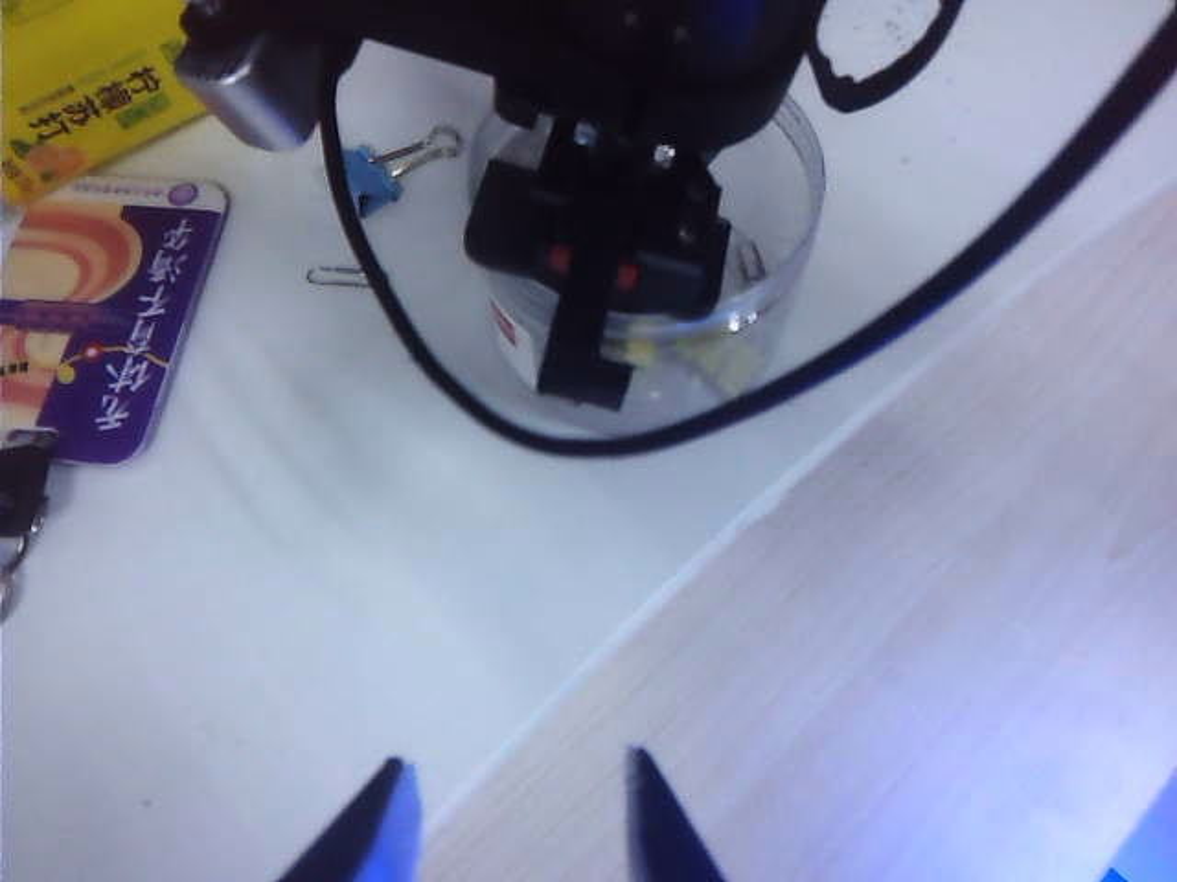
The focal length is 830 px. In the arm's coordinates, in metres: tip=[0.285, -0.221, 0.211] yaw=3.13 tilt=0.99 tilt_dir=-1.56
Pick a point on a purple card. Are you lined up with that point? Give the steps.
Purple card: at (107, 258)
Spot straight below the gripper: (591, 847)
Offset right in the picture ≈ -0.167 m
Offset up in the picture ≈ 0.177 m
Picture right, in the arm's axes = (cos(yaw), sin(yaw)) = (cos(3.13), sin(3.13)) = (-1.000, 0.012)
Picture up, in the arm's axes = (-sin(yaw), cos(yaw)) = (-0.012, -1.000)
Move = offset right * picture right + offset up * picture up = -0.167 * (-1.000, 0.012) + 0.177 * (-0.012, -1.000) = (0.165, -0.179) m
Target = tip + move = (0.285, -0.221) + (0.165, -0.179) = (0.450, -0.400) m
Distance to move = sqrt(0.165^2 + (-0.179)^2) = 0.243 m
Lined up (within 0.02 m)? 0.243 >= 0.02, so no
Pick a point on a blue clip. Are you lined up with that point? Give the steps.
Blue clip: at (374, 173)
Spot straight below the gripper: (591, 847)
Offset right in the picture ≈ -0.079 m
Offset up in the picture ≈ 0.215 m
Picture right, in the arm's axes = (cos(yaw), sin(yaw)) = (cos(3.13), sin(3.13)) = (-1.000, 0.012)
Picture up, in the arm's axes = (-sin(yaw), cos(yaw)) = (-0.012, -1.000)
Move = offset right * picture right + offset up * picture up = -0.079 * (-1.000, 0.012) + 0.215 * (-0.012, -1.000) = (0.076, -0.216) m
Target = tip + move = (0.285, -0.221) + (0.076, -0.216) = (0.361, -0.437) m
Distance to move = sqrt(0.076^2 + (-0.216)^2) = 0.229 m
Lined up (within 0.02 m)? 0.229 >= 0.02, so no
